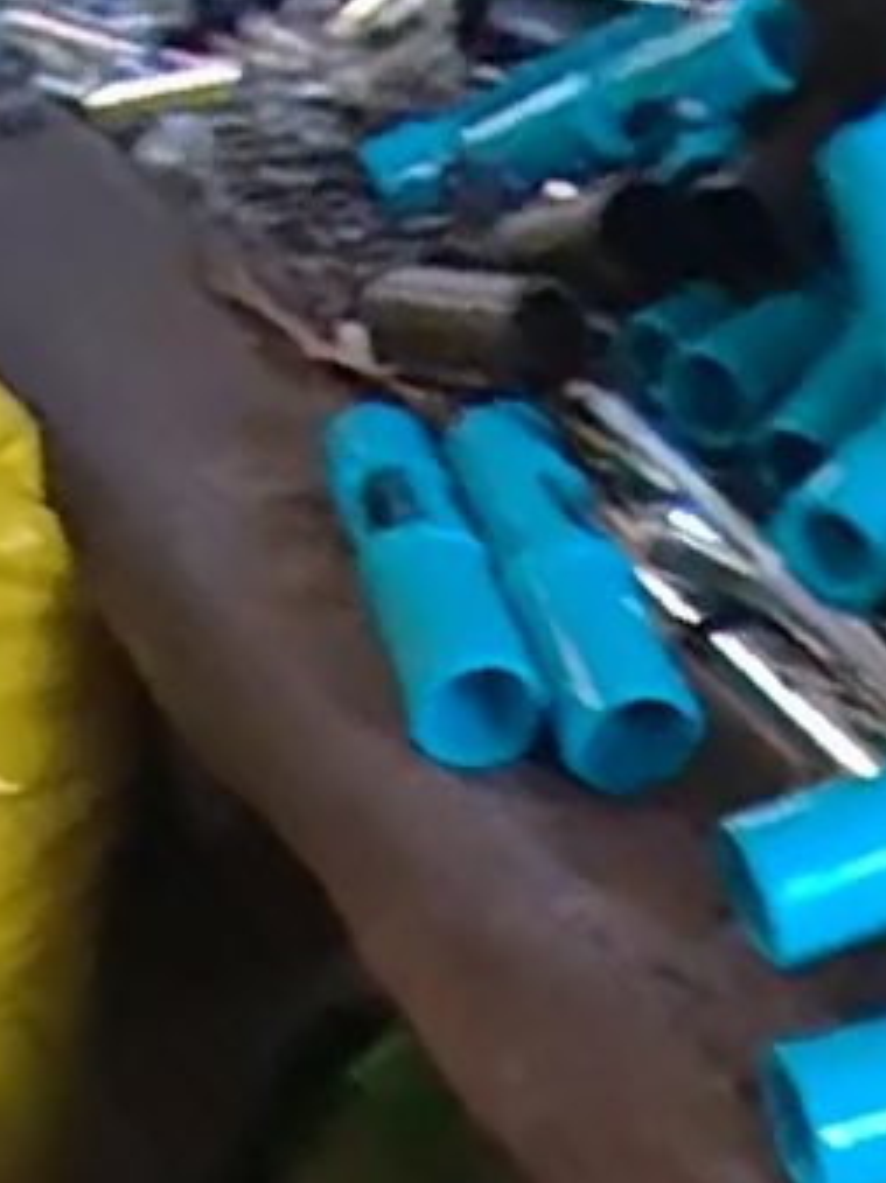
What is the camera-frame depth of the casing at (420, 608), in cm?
50.2
